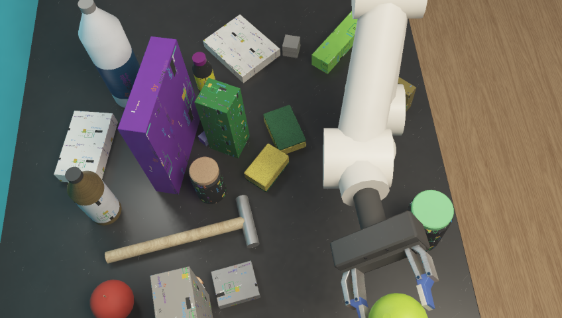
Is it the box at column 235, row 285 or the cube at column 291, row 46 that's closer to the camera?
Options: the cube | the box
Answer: the box
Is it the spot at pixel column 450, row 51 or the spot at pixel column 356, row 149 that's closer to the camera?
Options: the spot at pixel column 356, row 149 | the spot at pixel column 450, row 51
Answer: the spot at pixel column 356, row 149
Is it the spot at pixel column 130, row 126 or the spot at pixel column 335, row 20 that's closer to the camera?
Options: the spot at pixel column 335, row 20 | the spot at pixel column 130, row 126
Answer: the spot at pixel column 130, row 126
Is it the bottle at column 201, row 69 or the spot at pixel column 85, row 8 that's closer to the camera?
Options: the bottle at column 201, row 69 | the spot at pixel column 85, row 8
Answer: the spot at pixel column 85, row 8
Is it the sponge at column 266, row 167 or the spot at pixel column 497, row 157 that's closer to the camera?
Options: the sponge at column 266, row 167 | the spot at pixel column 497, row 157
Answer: the sponge at column 266, row 167
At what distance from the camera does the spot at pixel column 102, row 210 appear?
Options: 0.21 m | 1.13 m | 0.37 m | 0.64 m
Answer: 1.13 m
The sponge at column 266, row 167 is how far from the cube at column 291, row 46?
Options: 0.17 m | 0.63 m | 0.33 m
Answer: 0.33 m
